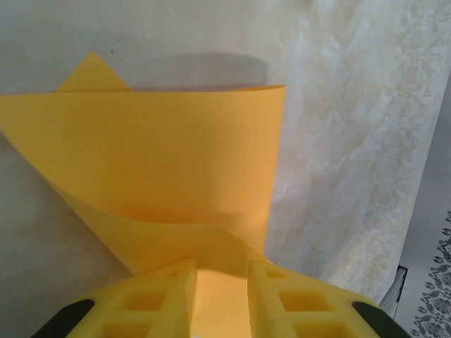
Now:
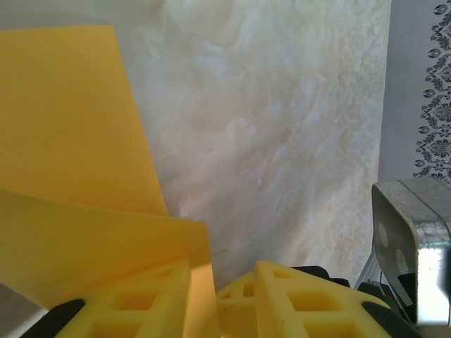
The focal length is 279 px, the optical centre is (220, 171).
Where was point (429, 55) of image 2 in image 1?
out of view
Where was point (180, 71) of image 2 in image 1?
[312, 57]
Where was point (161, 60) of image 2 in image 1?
[303, 44]
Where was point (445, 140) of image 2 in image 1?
out of view
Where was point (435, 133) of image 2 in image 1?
out of view
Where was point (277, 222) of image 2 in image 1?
[338, 220]
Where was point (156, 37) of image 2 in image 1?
[305, 24]
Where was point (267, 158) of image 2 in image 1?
[345, 156]
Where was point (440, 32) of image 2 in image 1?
out of view
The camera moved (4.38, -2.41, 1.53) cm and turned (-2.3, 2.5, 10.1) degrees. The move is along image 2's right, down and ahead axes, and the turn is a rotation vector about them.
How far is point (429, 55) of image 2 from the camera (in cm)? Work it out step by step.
In image 1: out of view, so can't triangulate
Depth ≈ 42.8 cm
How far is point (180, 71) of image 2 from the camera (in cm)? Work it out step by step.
In image 1: (312, 57)
Lens distortion: small
With the camera's turn undone = (312, 57) rotated by (2.3, -2.5, -10.1) degrees = (278, 32)
Disparity in x = 278 − 180 = 98 px
Pixels from centre = 278 − 220 = 58 px
Depth = (focal length × move right − pixels from centre × move ahead) ÷ disparity = (279 × 4.38 − 58 × 1.53) ÷ 98 = (1222.02 − 88.74) ÷ 98 = 1133.28 ÷ 98 = 11.6 cm
